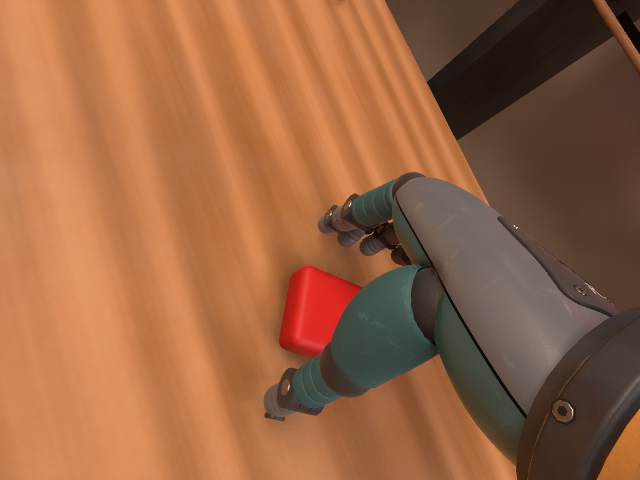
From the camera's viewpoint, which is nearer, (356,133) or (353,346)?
(353,346)

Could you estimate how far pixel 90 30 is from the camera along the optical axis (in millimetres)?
197

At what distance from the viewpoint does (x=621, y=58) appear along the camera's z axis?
94.3 cm

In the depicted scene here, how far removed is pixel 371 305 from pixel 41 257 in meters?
0.143

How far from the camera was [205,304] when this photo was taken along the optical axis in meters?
0.177

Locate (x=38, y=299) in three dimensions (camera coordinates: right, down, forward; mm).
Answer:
(-117, 25, 139)

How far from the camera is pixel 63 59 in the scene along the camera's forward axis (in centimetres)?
18.2

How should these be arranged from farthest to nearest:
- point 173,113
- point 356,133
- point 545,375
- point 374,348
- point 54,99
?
point 356,133
point 173,113
point 54,99
point 374,348
point 545,375

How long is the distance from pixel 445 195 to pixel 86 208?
0.534 feet

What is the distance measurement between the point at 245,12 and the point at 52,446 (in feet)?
1.049

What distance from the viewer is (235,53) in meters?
0.261

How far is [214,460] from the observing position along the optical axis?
6.04 inches

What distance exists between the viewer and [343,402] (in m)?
0.203

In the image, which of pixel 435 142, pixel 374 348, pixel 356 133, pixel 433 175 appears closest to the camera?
pixel 374 348

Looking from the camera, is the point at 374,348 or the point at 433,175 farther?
the point at 433,175

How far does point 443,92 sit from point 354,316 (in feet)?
2.545

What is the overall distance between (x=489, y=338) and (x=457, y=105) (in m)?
0.911

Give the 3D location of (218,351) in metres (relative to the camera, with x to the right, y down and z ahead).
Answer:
(-0.052, 0.058, 0.172)

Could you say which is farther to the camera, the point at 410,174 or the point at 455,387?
the point at 410,174

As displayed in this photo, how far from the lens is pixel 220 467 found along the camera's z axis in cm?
15.4

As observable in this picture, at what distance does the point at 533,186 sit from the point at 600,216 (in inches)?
8.31

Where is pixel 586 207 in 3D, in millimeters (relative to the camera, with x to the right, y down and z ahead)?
(850, -104, 1064)

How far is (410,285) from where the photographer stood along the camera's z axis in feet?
0.318
